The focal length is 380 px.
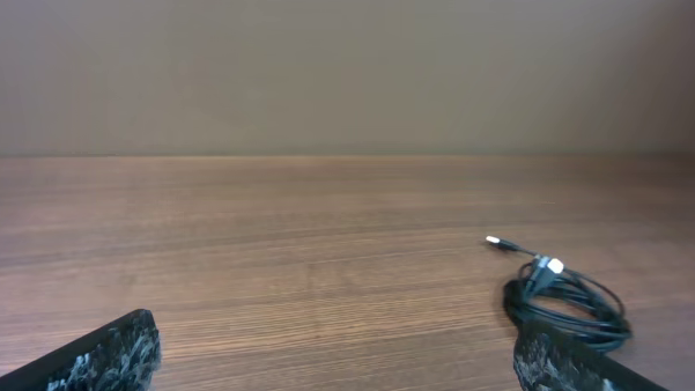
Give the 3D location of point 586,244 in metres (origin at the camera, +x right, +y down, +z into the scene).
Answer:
(0.299, 0.062, 0.469)

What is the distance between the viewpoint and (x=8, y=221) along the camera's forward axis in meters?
0.40

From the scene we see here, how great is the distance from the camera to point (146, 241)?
391 mm

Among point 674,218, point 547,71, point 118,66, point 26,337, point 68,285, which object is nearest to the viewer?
point 26,337

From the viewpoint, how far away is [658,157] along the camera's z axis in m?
0.80

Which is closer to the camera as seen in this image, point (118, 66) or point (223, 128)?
point (118, 66)

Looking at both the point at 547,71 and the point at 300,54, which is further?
the point at 547,71

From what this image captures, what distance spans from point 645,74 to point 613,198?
0.30m

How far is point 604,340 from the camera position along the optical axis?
31.2cm

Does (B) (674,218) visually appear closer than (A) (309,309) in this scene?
No

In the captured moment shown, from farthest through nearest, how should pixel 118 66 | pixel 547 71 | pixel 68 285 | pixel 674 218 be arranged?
pixel 547 71 > pixel 674 218 > pixel 118 66 > pixel 68 285

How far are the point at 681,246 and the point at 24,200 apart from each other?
81.8 cm

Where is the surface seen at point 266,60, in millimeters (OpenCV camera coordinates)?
(-119, -198, 551)

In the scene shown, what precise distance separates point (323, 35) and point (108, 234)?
1.269ft

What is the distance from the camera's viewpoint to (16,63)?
1.575ft

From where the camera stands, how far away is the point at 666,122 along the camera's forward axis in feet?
2.58

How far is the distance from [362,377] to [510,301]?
16.3 centimetres

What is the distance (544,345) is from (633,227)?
56.1 centimetres

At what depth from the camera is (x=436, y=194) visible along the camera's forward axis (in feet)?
1.80

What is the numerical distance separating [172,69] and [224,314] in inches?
14.94

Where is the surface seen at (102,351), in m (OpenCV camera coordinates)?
(-0.049, 0.031, 0.072)

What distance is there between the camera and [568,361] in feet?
0.25

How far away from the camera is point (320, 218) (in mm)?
462
